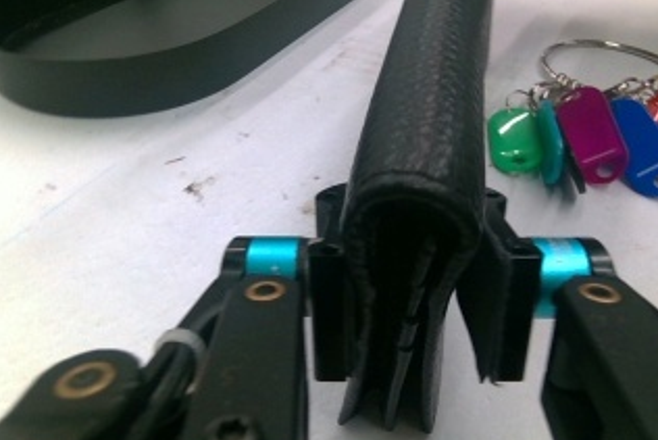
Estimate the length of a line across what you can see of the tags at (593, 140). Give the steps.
Real size ≈ 4.7 cm
Opposite edges: (574, 89), (609, 182)
Size in pixels = √((609 − 574)² + (182 − 89)²) = 99 px
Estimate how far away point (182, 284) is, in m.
0.15
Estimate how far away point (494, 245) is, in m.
0.08
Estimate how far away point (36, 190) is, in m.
0.18
